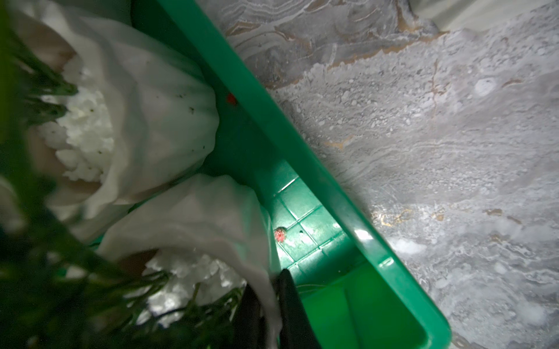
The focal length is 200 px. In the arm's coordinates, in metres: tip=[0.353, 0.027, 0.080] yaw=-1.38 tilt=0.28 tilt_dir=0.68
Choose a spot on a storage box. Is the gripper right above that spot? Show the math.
Storage box: pixel (302, 151)
Going straight down, the gripper lands at: (284, 219)
Gap right in the picture ~ 0.012 m
Gap up in the picture ~ 0.060 m
Picture right, in the arm's axes = (cos(yaw), sin(yaw)) = (cos(-1.38), sin(-1.38)) = (0.190, -0.982)
Picture up, in the arm's axes = (-sin(yaw), cos(yaw)) = (0.982, 0.190)
Move = gap right * picture right + gap up * picture up = 0.012 * (0.190, -0.982) + 0.060 * (0.982, 0.190) = (0.061, 0.000) m
Target = tip + move = (0.353, 0.027) + (0.061, 0.000) = (0.414, 0.027) m
Length of the move = sqrt(0.061**2 + 0.000**2) = 0.061 m
Lined up (within 0.02 m)? 0.061 >= 0.02, so no
